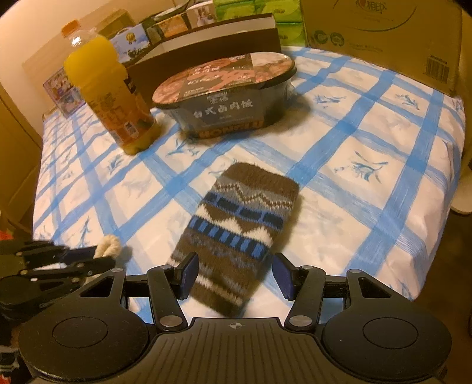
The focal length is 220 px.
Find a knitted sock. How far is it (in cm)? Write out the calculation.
Position in the image: (239, 233)
Endpoints: (199, 302), (267, 170)
Span in the image = sqrt((267 - 199)**2 + (302 - 170)**2) = 148 px
Real span ~ 14.6 cm
Distance from the camera = focal length * real span / span in the image = 220 * 14.6 / 148 = 21.7 cm
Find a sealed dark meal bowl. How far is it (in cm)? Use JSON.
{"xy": [227, 94], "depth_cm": 24.8}
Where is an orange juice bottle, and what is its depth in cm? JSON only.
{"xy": [109, 97], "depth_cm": 27.4}
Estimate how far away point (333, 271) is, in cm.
17.7
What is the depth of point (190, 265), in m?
0.115
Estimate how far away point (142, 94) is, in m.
0.418
